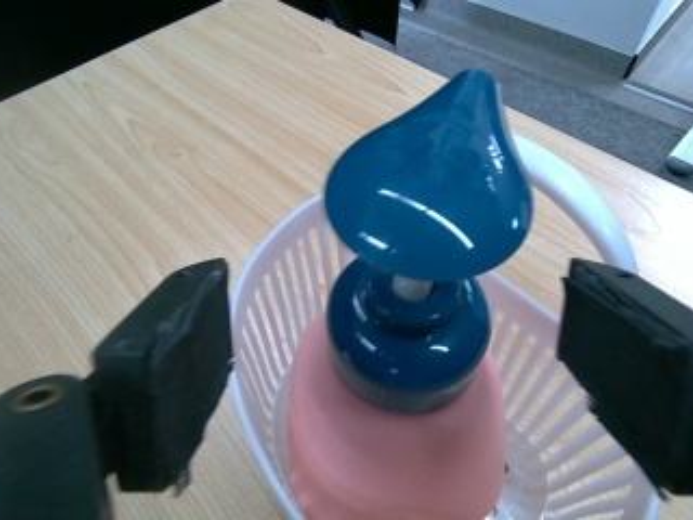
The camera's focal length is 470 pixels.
Input: Tell me how far into the scene the point at (241, 226) sits, measured from the camera. [cm] Return JSON.
Output: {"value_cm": 29.5}
Input: Where along the depth axis is the point at (330, 40), counting from the camera in cm? Return JSON.
Output: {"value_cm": 42.4}
Input: From the camera, how far is the point at (304, 224) in cm? Return JSON.
Output: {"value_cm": 17.7}
Input: nearer the camera? the point at (497, 35) or the point at (148, 113)
Return JSON.
Output: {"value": "point at (148, 113)"}
Input: Give an estimate of the distance between the point at (148, 113) and the point at (241, 226). [cm] Return JSON.
Output: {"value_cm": 14.8}
Input: Determine whether the point at (245, 213) is located at a distance greater than 40 cm from the camera. Return JSON.
Output: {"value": false}
Input: How distant is the point at (497, 35) from the point at (245, 213) in cm? Return JSON.
Output: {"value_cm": 156.1}
Input: Kindly provide the distance between the point at (330, 40) and the point at (304, 224). [cm] Return JSON.
Output: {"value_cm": 30.8}
